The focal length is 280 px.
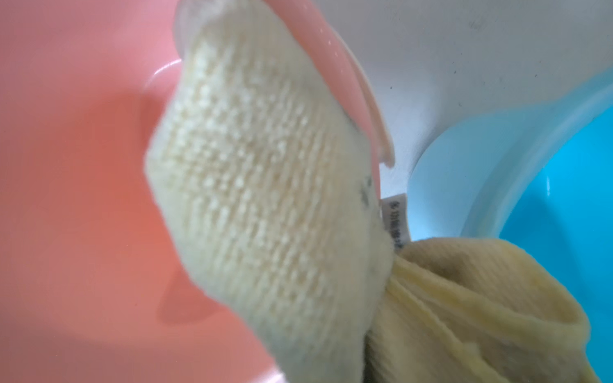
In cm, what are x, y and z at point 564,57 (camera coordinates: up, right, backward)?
(13.1, 27.1, -26.5)

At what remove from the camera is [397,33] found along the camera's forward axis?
0.868 ft

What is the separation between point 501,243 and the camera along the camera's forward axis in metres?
0.086

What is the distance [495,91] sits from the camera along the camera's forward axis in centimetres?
27.3

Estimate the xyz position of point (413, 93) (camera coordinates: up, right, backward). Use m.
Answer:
(0.095, 0.111, -0.275)

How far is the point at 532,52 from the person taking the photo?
0.265 m

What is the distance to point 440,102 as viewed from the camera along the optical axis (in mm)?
276

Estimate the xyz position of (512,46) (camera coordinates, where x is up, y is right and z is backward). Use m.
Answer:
(0.140, 0.213, -0.264)

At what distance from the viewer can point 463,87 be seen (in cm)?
27.3

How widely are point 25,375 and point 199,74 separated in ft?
0.300

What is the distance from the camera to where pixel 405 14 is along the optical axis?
261mm

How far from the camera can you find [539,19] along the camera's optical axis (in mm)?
259

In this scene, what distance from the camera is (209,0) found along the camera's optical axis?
0.062 metres
